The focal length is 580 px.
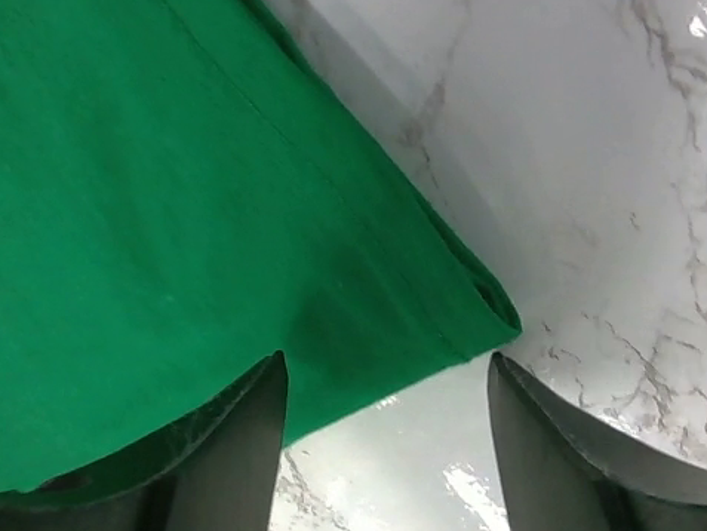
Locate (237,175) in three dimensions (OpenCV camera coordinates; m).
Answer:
(-0.028, -0.021, 0.143)

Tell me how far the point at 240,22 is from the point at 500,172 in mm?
63

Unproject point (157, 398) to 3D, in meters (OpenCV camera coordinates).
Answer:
(-0.065, 0.044, 0.195)

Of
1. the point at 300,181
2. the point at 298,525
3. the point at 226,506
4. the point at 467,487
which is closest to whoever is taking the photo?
the point at 226,506

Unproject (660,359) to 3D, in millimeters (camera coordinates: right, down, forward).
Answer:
(72, 22, 130)

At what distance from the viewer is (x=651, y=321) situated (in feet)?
0.41

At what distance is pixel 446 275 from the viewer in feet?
0.44

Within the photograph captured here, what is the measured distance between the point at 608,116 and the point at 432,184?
3.9 centimetres

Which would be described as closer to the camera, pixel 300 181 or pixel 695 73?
pixel 695 73

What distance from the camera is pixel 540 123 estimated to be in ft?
0.38

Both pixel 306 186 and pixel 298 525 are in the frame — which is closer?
pixel 306 186

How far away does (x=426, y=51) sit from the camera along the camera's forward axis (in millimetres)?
117

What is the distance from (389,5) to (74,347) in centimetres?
15.1

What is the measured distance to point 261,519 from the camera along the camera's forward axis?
120 mm

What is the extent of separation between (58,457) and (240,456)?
0.549ft

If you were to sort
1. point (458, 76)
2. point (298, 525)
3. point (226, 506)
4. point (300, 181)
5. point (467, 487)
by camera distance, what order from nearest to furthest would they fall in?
point (226, 506) → point (458, 76) → point (300, 181) → point (467, 487) → point (298, 525)

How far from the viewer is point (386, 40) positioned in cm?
11.9

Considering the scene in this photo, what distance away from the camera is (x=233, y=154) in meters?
0.14

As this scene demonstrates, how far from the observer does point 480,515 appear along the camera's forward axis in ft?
0.58

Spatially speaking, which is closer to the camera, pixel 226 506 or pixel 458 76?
pixel 226 506

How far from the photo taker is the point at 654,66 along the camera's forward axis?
10.3cm

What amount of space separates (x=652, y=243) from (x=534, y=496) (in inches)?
2.31

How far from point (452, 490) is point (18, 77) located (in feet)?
0.54
